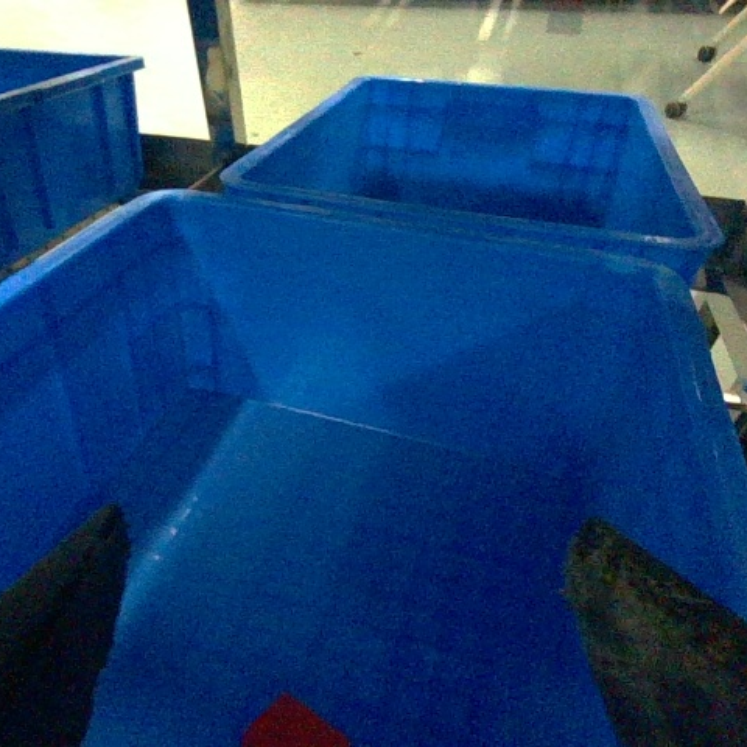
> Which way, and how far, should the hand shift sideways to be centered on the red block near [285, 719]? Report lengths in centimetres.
Left by 1.3 centimetres.
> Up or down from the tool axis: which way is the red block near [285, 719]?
Down.
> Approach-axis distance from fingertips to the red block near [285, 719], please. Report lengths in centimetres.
Roughly 10.1 centimetres.
